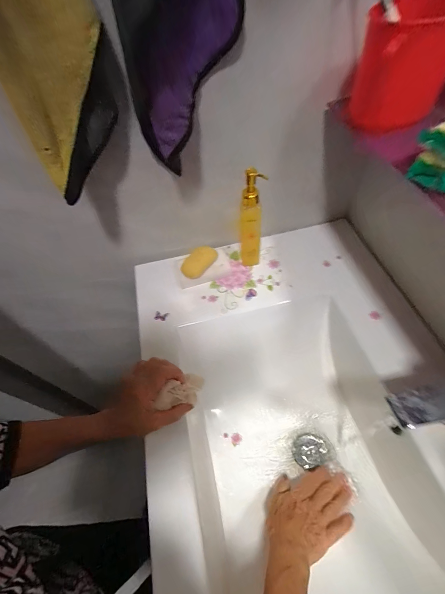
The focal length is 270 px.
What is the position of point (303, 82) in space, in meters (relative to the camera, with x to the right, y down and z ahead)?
(0.114, -0.304, 0.415)

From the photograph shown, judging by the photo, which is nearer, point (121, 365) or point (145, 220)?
point (145, 220)

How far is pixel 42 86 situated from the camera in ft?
1.14

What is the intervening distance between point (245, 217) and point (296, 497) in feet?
1.46

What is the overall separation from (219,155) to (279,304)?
27.4 centimetres

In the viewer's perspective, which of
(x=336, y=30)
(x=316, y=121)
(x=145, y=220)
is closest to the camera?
(x=336, y=30)

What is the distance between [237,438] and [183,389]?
178 mm

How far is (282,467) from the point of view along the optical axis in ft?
1.47

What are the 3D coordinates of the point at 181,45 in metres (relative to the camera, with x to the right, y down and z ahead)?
(-0.045, -0.270, 0.311)

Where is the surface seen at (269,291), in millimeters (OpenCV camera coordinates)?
(87, -8, 515)

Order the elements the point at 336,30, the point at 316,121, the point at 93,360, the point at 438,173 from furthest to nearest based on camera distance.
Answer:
1. the point at 93,360
2. the point at 316,121
3. the point at 336,30
4. the point at 438,173

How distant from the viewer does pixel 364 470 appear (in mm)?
431

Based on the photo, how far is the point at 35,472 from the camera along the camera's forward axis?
3.070ft

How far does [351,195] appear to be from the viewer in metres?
0.55

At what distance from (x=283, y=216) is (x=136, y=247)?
315 mm

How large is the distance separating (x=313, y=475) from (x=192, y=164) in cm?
54.8

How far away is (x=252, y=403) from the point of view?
504 mm

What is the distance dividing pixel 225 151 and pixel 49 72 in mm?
247

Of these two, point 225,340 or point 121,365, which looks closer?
point 225,340

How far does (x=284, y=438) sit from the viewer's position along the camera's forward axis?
478 millimetres

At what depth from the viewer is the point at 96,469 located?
991 millimetres

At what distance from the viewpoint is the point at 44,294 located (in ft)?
2.02

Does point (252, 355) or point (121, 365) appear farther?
point (121, 365)
